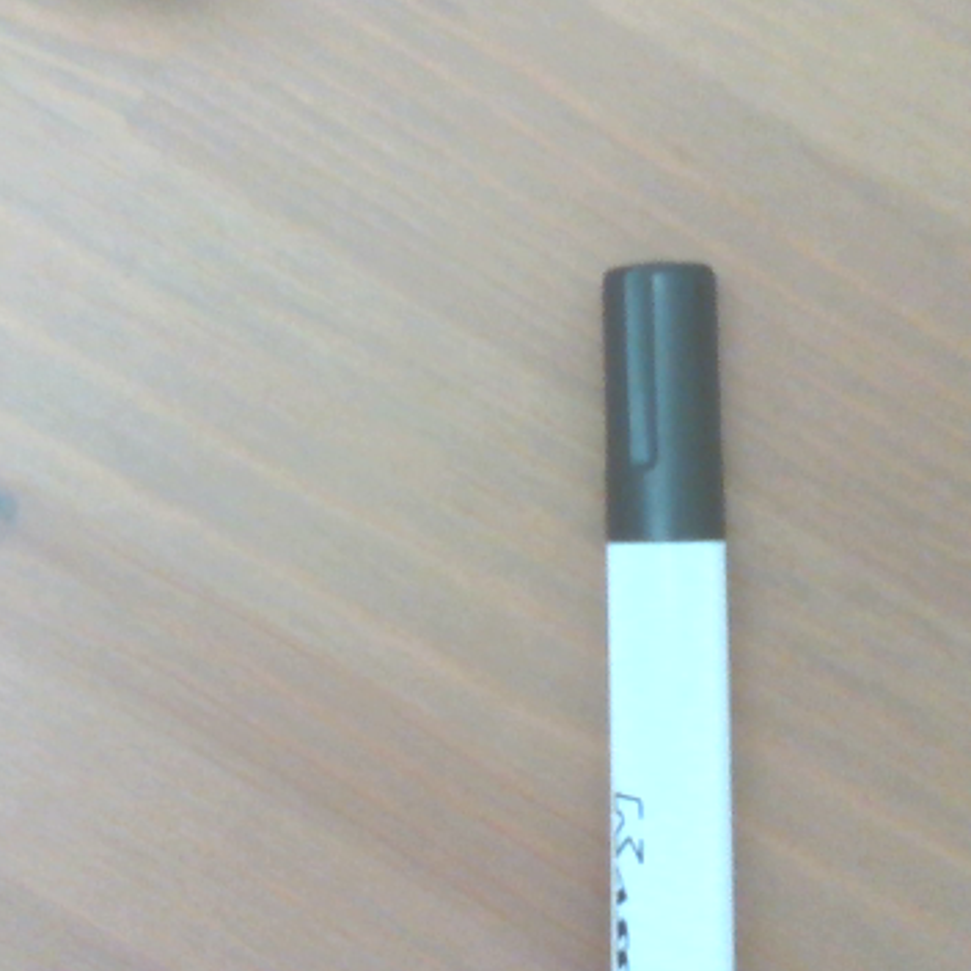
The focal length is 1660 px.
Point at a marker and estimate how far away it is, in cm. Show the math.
Pixel: (672, 958)
Opposite edges: (611, 708), (727, 708)
Size in the image = 727 - 611 = 116 px
Real size ~ 1.5 cm
Distance = focal length * real size / size in the image = 1660 * 1.5 / 116 = 21.5 cm
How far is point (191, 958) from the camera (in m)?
0.24
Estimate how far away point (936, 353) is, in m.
0.24
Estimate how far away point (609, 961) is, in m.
0.24
